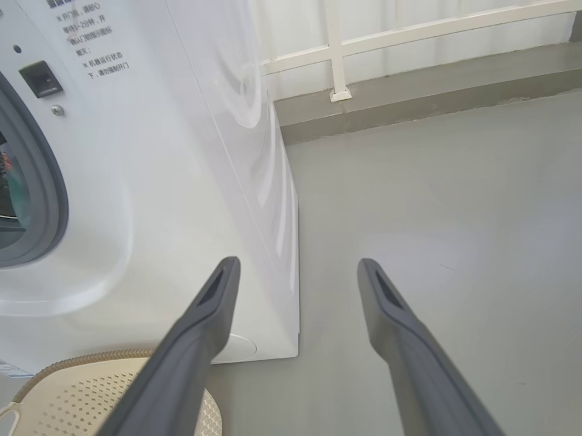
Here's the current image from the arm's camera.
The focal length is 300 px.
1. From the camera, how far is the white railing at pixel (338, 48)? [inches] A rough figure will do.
Estimated at 33 inches.
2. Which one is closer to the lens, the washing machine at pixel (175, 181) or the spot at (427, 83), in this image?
The washing machine at pixel (175, 181) is nearer the lens.
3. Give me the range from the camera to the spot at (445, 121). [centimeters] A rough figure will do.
86 centimeters from the camera.
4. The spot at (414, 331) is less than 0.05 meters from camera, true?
no
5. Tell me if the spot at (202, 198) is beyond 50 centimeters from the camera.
no
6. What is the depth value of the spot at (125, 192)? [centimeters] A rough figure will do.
The camera is 24 centimeters from the spot at (125, 192).
